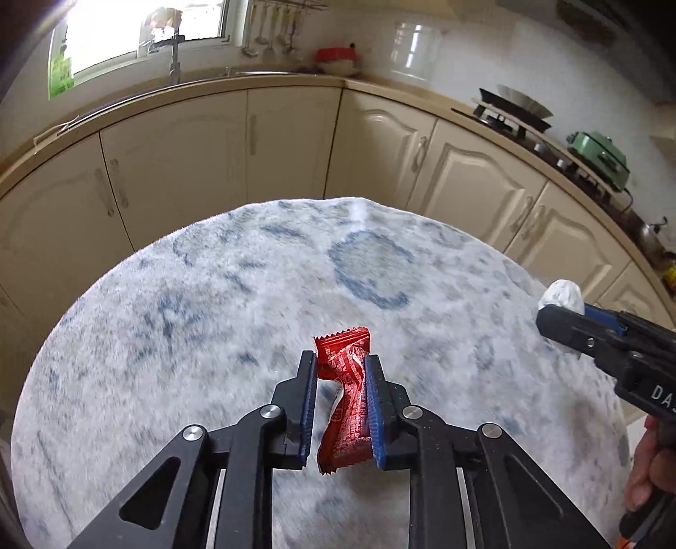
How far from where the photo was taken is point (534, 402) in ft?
0.563

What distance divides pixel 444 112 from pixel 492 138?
17.1cm

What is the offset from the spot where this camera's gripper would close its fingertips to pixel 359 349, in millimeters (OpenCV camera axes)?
(11, -7, 9)

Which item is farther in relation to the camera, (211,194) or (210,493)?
(211,194)

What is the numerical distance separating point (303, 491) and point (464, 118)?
0.926 metres

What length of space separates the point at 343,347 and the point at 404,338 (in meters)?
0.069

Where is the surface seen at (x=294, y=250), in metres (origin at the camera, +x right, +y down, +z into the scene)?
(-0.039, -0.039, 0.233)

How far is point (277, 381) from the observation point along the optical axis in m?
0.158

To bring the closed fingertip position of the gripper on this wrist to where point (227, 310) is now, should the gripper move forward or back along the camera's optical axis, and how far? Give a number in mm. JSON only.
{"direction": "forward", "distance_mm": 52}

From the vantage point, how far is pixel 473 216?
0.825 meters

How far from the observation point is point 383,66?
1.090 m

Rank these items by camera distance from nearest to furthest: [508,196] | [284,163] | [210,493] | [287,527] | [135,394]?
1. [210,493]
2. [287,527]
3. [135,394]
4. [508,196]
5. [284,163]

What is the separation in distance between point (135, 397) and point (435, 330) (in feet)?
0.724

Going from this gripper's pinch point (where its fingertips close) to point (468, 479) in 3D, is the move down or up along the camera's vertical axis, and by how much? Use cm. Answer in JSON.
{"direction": "down", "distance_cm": 2.1}

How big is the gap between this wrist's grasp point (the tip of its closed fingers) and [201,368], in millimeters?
90

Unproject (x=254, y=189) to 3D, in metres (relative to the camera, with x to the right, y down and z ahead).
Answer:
(-0.294, -0.369, 0.870)

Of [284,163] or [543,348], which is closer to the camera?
[543,348]

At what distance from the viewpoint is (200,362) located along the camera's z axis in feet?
0.507

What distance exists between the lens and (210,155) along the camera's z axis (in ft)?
2.100

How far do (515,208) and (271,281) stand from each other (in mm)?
836

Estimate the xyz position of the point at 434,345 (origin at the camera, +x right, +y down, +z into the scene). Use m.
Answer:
(0.072, 0.037, 0.194)

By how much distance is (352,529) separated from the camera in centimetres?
10.6

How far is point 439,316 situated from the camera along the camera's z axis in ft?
0.699

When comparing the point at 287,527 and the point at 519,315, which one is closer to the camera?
the point at 287,527

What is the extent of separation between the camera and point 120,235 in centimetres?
54.6

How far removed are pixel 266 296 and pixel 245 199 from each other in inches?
31.24

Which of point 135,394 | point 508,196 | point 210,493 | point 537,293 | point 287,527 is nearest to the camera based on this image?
point 210,493
